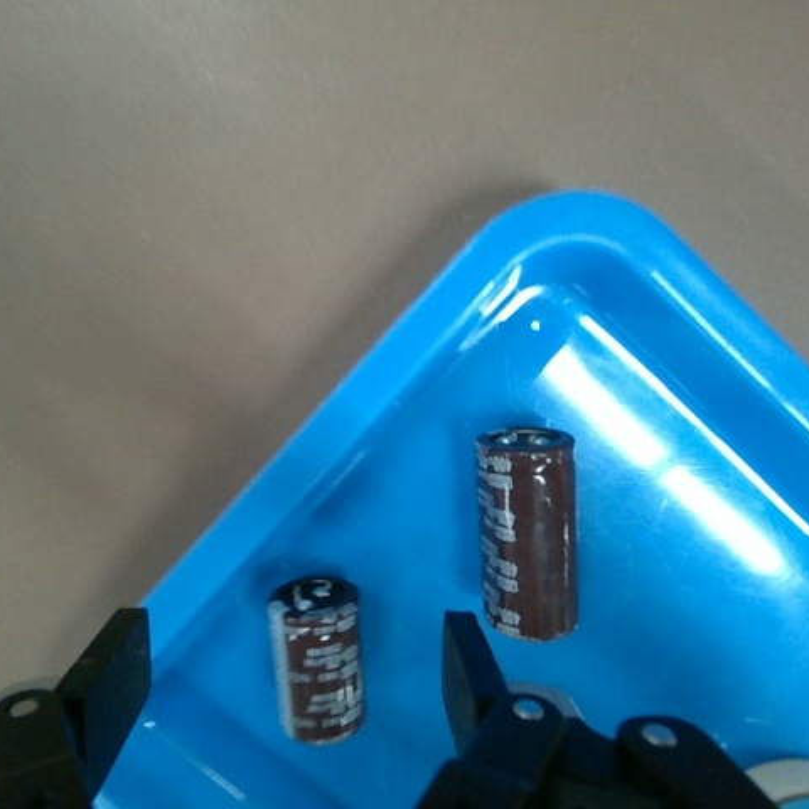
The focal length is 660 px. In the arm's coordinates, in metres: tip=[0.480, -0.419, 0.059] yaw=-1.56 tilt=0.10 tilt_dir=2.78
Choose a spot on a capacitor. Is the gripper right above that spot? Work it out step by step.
Capacitor: at (319, 658)
Spot straight below the gripper: (308, 579)
Gap right in the picture ≈ 0.004 m
Gap up in the picture ≈ -0.020 m
Picture right, in the arm's axes = (cos(yaw), sin(yaw)) = (cos(-1.56), sin(-1.56)) = (0.011, -1.000)
Picture up, in the arm's axes = (-sin(yaw), cos(yaw)) = (1.000, 0.011)
Move = gap right * picture right + gap up * picture up = 0.004 * (0.011, -1.000) + (-0.020) * (1.000, 0.011) = (-0.020, -0.004) m
Target = tip + move = (0.480, -0.419) + (-0.020, -0.004) = (0.460, -0.423) m
Length of the move = sqrt((-0.020)^2 + (-0.004)^2) = 0.02040 m
Lined up (within 0.02 m)? 0.02040 >= 0.02, so no
